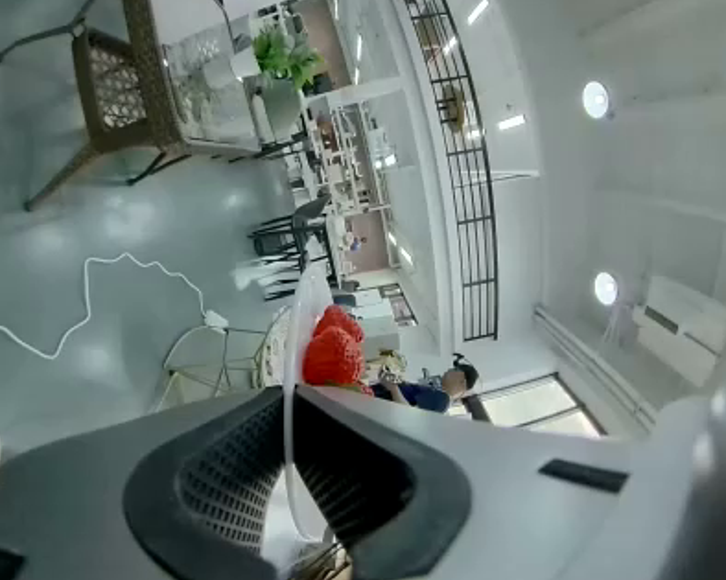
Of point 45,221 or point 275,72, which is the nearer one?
point 45,221

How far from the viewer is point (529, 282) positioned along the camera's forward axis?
596.5cm

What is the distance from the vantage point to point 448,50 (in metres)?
4.278

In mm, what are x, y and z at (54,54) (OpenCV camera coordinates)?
(-1072, -872, 382)

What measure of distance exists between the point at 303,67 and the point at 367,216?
4.744 m

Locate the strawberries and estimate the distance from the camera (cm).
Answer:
(328, 348), 13.1 cm

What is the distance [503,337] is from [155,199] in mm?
6928

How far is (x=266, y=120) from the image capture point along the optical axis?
5.581 feet

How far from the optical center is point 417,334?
615.8 centimetres

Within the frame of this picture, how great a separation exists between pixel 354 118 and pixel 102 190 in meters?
4.746

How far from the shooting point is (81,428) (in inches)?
22.26

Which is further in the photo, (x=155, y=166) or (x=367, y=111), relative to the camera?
(x=367, y=111)

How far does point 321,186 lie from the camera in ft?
15.627

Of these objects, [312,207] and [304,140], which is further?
[304,140]

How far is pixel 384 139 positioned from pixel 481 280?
336.6 cm

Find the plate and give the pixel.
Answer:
(288, 391)

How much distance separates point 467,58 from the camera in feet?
14.422

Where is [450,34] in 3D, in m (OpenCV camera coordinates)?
(2.006, -4.701, 4.149)

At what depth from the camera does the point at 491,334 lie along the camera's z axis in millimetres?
6208
